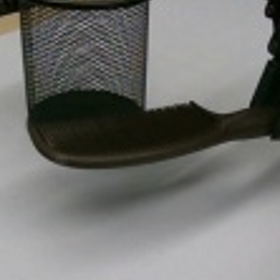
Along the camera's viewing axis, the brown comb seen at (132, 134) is 0.300m out.
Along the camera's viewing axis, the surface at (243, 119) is 0.318m out.
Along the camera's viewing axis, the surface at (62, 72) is 0.335m out.
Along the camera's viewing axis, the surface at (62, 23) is 0.318m out.
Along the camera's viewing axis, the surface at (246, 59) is 0.518m out.
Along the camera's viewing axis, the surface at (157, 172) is 0.346m out.
